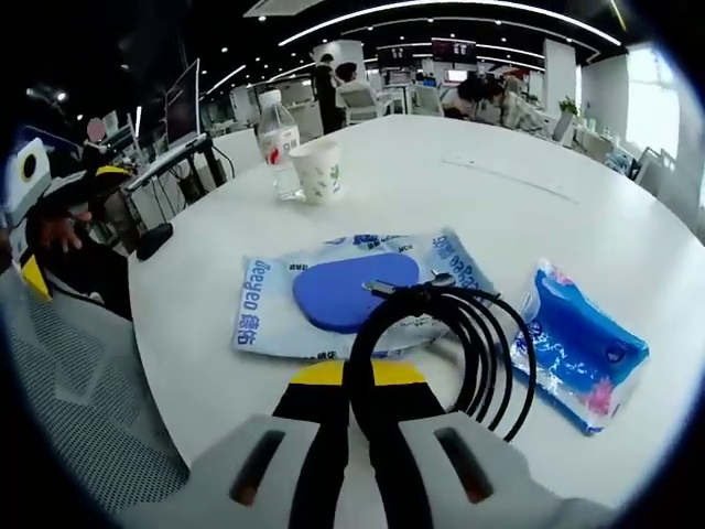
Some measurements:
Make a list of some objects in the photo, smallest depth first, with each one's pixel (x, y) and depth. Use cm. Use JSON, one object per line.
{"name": "white wet wipes pack", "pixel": [269, 320], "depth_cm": 17.8}
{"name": "paper cup", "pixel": [316, 162], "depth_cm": 28.4}
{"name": "clear plastic bottle", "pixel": [278, 131], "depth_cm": 29.1}
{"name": "white office chair", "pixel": [427, 98], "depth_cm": 203.7}
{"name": "computer monitor", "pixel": [451, 75], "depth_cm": 217.1}
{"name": "white office chair", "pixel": [361, 103], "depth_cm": 232.2}

